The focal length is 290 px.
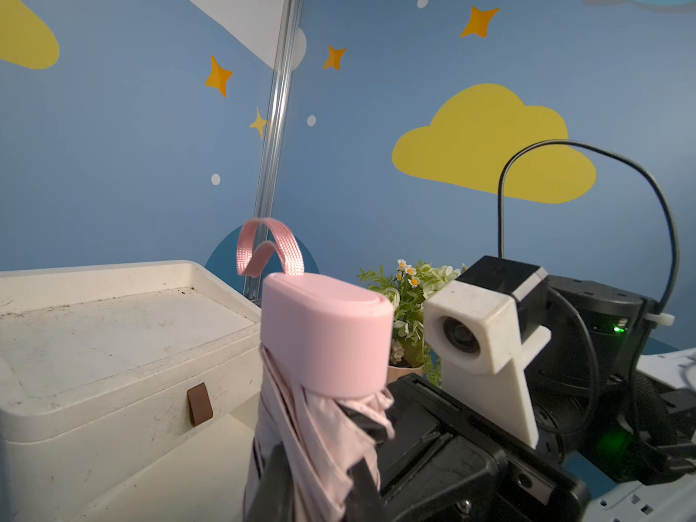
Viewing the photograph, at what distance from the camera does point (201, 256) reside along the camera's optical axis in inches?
26.83

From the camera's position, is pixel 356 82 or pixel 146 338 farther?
pixel 356 82

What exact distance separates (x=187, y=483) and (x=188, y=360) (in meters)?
0.12

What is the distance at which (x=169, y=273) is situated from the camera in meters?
0.39

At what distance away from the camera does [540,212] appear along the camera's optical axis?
1.889 feet

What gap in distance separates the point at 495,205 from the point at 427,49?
1.009ft

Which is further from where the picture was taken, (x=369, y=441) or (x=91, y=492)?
(x=91, y=492)

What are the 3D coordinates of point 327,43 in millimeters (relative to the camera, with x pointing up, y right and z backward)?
(450, -53, -686)

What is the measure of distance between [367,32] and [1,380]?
0.76 m

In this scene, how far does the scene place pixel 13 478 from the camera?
0.527 ft

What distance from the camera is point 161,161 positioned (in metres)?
0.54

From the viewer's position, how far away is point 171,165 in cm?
55.5

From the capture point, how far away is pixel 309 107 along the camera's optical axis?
0.72 m

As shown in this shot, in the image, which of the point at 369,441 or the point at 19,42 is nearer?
the point at 369,441

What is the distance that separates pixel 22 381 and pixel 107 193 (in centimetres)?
37.7

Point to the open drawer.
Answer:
[175, 466]

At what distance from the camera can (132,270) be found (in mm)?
355

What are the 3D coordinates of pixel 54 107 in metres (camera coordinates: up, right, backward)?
(0.203, -0.414, -0.383)
